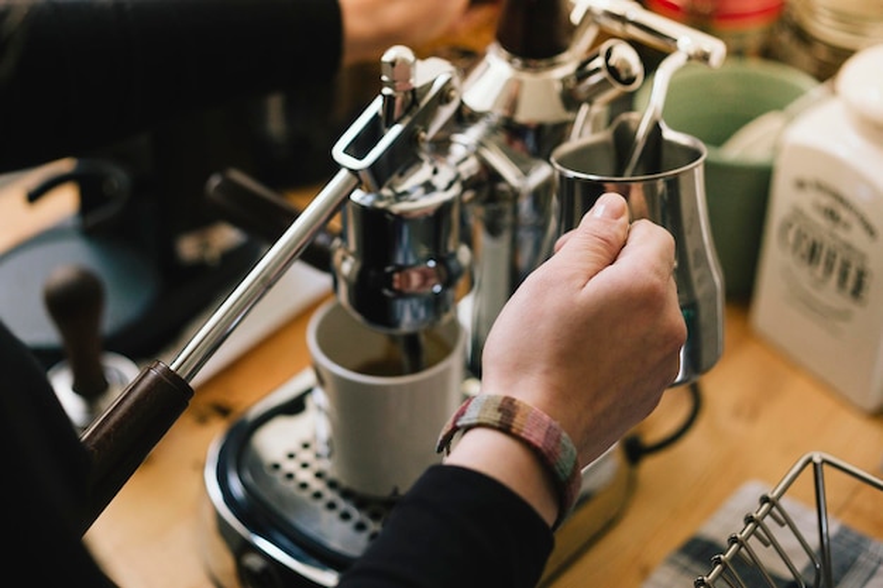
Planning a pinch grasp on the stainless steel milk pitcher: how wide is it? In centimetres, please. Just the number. 6.6
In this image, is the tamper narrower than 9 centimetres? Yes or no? Yes.
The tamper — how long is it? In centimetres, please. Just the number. 8.5
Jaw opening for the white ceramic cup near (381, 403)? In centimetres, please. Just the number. 7.2
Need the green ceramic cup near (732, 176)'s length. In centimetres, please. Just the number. 14.9
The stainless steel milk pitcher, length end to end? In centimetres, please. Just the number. 11.1
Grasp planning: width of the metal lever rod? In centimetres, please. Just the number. 1.0
